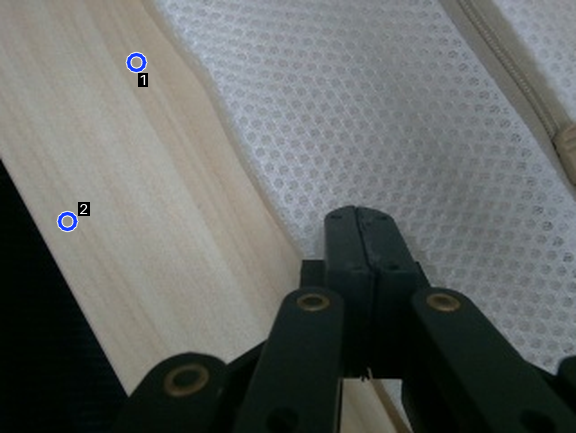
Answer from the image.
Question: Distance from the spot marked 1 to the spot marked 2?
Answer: Just about 5.2cm.

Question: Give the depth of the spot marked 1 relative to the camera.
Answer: It's about 12.4cm away.

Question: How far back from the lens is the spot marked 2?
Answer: Around 12.0cm.

